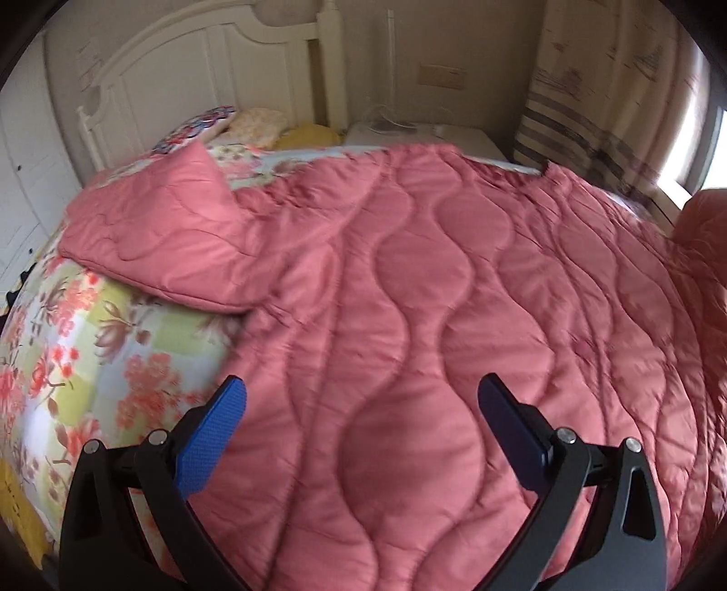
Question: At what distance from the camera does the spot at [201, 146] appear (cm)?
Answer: 23.8 centimeters.

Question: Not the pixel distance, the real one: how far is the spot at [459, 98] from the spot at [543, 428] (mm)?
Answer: 1126 millimeters.

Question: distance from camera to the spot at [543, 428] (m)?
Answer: 0.067 meters.

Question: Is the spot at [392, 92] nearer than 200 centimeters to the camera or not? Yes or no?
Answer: Yes.

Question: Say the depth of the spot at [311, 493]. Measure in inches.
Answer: 5.1 inches.

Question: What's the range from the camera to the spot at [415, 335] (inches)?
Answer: 7.5 inches.

